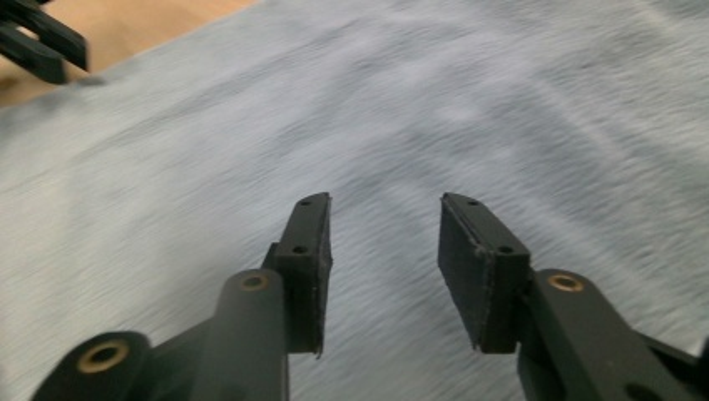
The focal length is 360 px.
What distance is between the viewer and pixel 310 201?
10.1 cm

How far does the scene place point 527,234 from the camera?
0.15m

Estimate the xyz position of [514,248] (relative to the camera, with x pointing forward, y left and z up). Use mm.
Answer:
(72, -32, -10)

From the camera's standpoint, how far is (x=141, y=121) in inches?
9.90

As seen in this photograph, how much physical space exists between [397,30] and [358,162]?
117 millimetres

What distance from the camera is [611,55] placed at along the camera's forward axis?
0.20m

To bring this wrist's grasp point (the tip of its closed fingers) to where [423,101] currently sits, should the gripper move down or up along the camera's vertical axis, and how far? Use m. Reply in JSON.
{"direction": "up", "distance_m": 0.062}

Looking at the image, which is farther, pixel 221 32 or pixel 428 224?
pixel 221 32

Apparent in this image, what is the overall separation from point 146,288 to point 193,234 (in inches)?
1.28

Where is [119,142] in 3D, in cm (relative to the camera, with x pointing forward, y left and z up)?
(24.3, 15.8, 3.9)

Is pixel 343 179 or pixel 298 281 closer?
pixel 298 281

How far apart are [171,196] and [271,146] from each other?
6.3 cm

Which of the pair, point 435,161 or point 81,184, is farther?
point 81,184

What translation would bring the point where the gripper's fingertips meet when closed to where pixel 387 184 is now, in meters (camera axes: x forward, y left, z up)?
(0.064, -0.007, 0.014)

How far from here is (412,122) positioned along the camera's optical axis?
0.20m

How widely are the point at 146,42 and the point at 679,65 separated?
0.38m

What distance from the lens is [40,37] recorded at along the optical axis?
260 millimetres

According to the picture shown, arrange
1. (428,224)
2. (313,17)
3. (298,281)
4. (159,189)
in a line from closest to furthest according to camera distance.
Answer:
(298,281), (428,224), (159,189), (313,17)

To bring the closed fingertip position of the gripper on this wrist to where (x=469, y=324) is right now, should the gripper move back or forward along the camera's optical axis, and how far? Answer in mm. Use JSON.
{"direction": "back", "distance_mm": 30}

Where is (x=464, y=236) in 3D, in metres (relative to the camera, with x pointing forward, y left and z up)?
(0.084, -0.025, -0.008)

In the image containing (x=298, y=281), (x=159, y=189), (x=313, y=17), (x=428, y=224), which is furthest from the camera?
(x=313, y=17)

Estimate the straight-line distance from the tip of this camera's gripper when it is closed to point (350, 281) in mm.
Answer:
50

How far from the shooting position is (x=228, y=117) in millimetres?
231

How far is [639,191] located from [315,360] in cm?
14.8

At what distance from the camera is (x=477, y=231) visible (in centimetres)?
8.1

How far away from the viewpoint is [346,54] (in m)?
0.24

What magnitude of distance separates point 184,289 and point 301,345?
113mm
